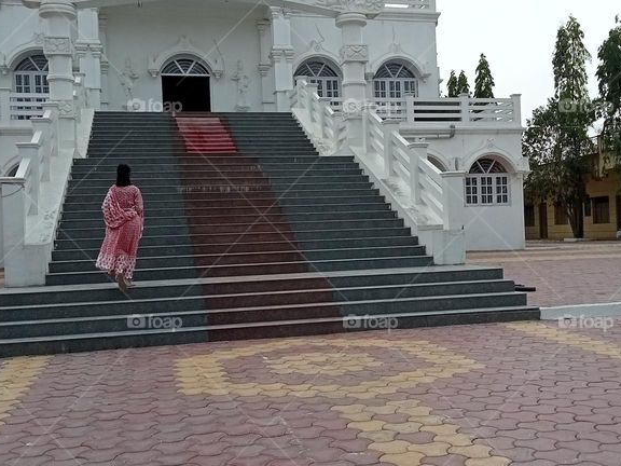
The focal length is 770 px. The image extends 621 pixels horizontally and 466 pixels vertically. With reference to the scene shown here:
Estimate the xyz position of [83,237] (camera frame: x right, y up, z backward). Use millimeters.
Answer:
(-3200, -68, -11128)

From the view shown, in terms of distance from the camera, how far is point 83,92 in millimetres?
18272

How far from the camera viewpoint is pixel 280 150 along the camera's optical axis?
16239 millimetres

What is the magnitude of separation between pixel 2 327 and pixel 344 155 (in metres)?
8.34

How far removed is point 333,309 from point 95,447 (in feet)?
15.6

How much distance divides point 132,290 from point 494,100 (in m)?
16.8

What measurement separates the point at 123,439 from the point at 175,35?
68.9 feet

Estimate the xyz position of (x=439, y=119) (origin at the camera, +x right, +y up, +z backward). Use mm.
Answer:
(3933, 3470, -23472)

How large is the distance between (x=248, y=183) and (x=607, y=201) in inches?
958

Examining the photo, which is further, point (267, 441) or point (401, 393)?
point (401, 393)

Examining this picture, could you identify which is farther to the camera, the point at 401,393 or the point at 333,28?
the point at 333,28

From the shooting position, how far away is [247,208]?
12661 mm

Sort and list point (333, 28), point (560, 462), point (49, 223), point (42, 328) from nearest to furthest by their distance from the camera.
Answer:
point (560, 462) → point (42, 328) → point (49, 223) → point (333, 28)

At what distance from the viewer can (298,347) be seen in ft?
25.8

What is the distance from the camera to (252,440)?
15.2 ft

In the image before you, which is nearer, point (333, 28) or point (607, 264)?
point (607, 264)

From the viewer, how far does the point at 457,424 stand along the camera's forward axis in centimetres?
478

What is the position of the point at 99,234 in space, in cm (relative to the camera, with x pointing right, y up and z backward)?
(-301, -2, -1124)

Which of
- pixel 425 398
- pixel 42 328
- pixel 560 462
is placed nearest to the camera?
pixel 560 462

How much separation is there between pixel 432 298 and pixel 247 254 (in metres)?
2.82

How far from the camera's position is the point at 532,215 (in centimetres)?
3935

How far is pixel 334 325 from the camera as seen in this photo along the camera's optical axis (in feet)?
29.0

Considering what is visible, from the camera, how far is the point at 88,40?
2207cm
